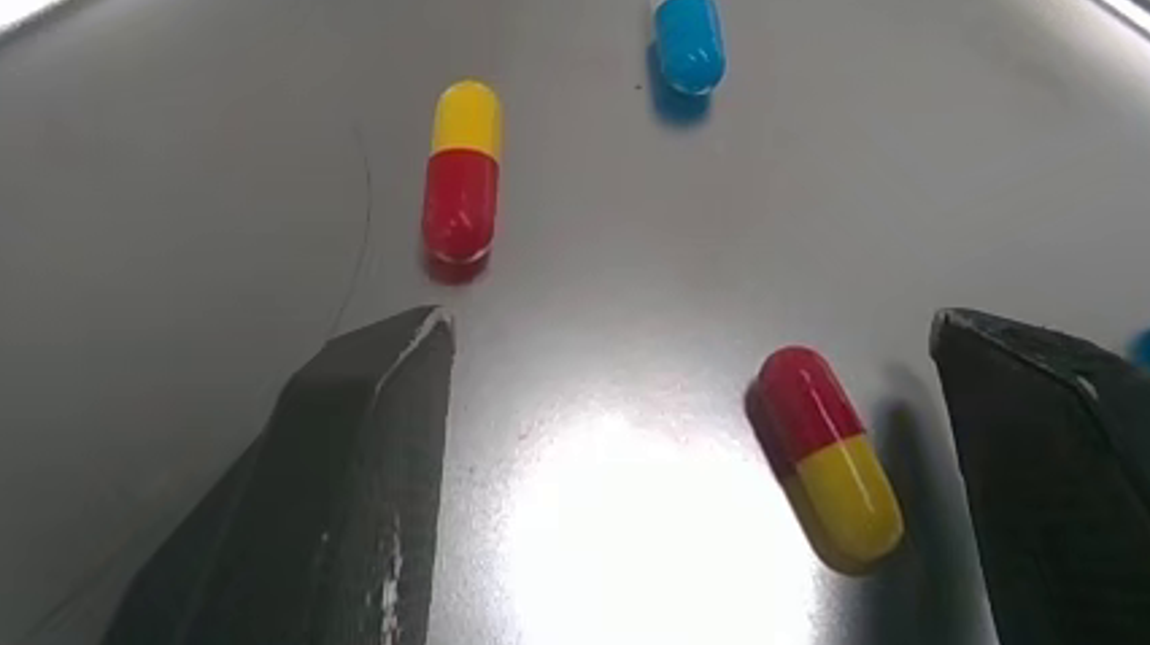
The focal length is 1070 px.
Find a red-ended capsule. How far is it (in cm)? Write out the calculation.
Position in the image: (460, 190)
Opposite edges: (454, 265), (470, 82)
Apparent span = sqrt((470 - 454)**2 + (265 - 82)**2) = 184 px
Actual span ~ 2.0 cm
Distance from the camera = focal length * actual span / apparent span = 1070 * 2.0 / 184 = 11.6 cm
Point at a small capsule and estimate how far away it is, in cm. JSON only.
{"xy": [689, 25], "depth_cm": 12.1}
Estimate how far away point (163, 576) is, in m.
0.067
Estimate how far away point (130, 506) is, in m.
0.094
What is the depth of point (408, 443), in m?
0.094
